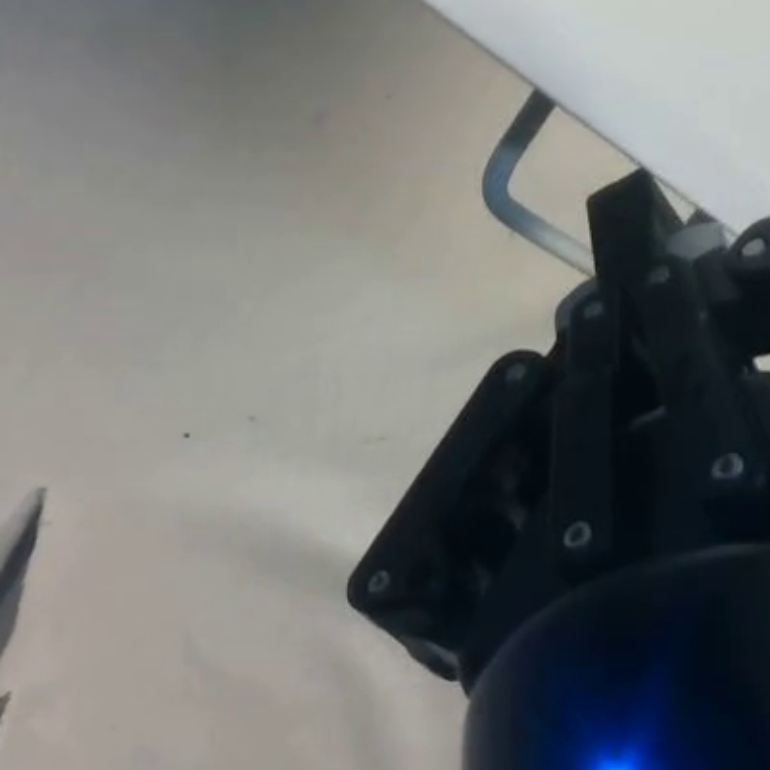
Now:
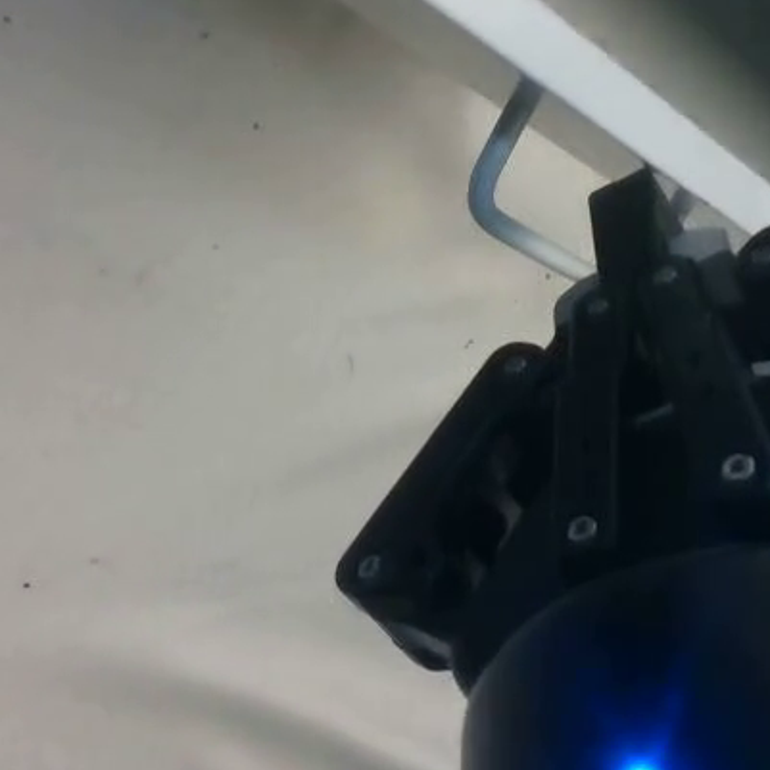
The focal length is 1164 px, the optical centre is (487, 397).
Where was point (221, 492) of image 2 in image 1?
[376, 361]
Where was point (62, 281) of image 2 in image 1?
[240, 118]
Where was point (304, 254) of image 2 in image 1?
[474, 115]
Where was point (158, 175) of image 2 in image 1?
[340, 15]
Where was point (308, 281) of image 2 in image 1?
[476, 144]
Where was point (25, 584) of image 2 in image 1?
[185, 434]
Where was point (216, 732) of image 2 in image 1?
[353, 613]
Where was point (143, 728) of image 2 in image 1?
[284, 600]
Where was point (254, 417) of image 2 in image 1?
[413, 285]
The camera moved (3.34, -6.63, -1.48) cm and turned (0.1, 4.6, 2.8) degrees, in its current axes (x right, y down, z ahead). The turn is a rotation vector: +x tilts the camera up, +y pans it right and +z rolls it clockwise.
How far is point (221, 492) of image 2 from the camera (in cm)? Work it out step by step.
Match in image 1: (376, 361)
Lens distortion: small
Without the rotation = (376, 361) rotated by (-0.1, -4.6, -2.8) degrees = (279, 370)
Disparity in y = 370 - 492 = -122 px
Pixels from centre = 370 - 397 = -27 px
Depth = (focal length * move down - pixels from centre * move ahead) / disparity = (1164 * (-6.63) - (-27) * (-1.48)) / (-122) = (-7717.32 - 39.96) / (-122) = -7757.28 / (-122) = 63.6 cm
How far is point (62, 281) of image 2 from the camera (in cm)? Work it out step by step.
Match in image 1: (240, 118)
Lens distortion: small
Without the rotation = (240, 118) rotated by (-0.1, -4.6, -2.8) degrees = (127, 129)
Disparity in y = 129 - 281 = -152 px
Pixels from centre = 129 - 397 = -268 px
Depth = (focal length * move down - pixels from centre * move ahead) / disparity = (1164 * (-6.63) - (-268) * (-1.48)) / (-152) = (-7717.32 - 396.64) / (-152) = -8113.96 / (-152) = 53.4 cm
